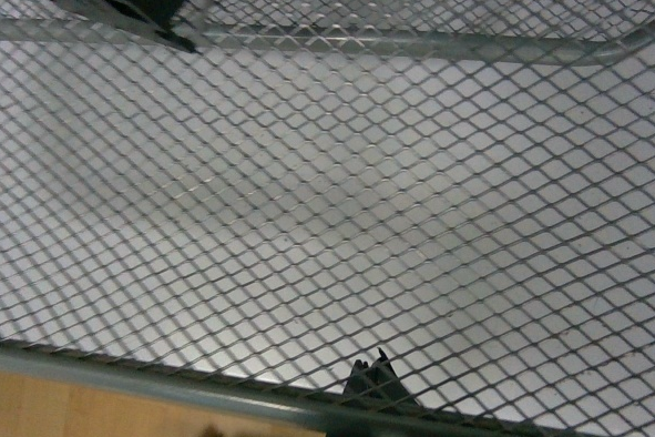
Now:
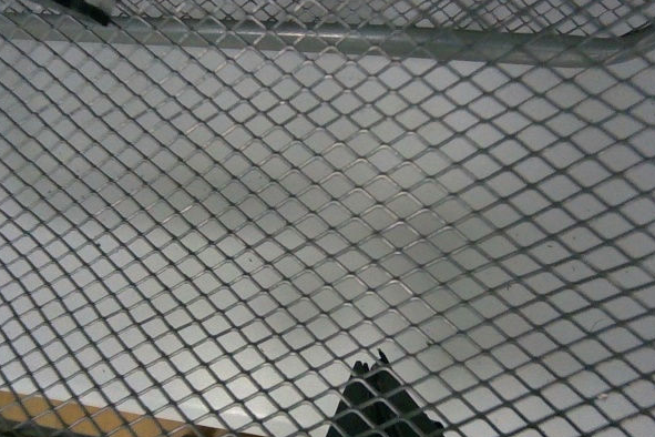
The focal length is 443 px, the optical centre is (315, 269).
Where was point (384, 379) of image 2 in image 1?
on the gripper
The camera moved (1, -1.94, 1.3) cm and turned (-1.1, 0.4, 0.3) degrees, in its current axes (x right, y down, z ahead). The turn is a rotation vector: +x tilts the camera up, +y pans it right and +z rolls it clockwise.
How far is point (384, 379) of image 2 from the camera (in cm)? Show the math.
Same point in image 1: it moves with the camera, so can't triangulate
Depth by eye ≈ 9.1 cm
